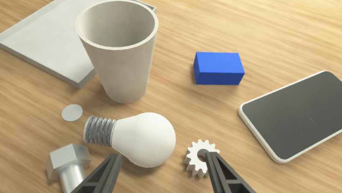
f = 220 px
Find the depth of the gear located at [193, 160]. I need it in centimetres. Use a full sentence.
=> Looking through the camera, the gear located at [193, 160] is about 19.9 centimetres away.
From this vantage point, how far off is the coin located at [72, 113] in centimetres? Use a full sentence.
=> The distance from the camera to the coin located at [72, 113] is 23.4 centimetres.
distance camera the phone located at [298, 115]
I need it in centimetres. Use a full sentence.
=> From the viewpoint of this photo, the phone located at [298, 115] is 24.9 centimetres away.
